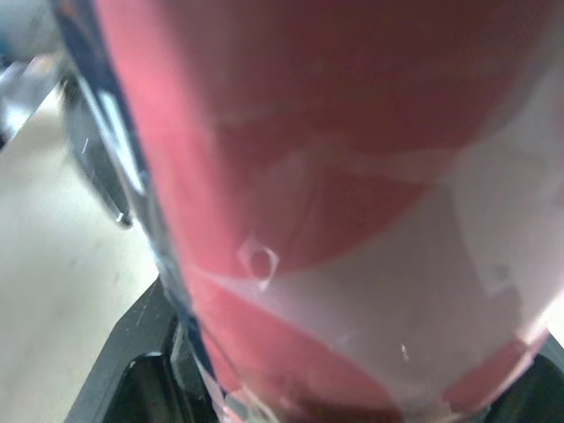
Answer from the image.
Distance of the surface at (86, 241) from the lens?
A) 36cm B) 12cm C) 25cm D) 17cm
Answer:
D) 17cm
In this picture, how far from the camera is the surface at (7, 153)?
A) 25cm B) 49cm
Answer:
A) 25cm
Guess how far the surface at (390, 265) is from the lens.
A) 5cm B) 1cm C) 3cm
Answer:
A) 5cm
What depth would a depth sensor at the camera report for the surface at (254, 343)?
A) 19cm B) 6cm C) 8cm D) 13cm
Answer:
B) 6cm
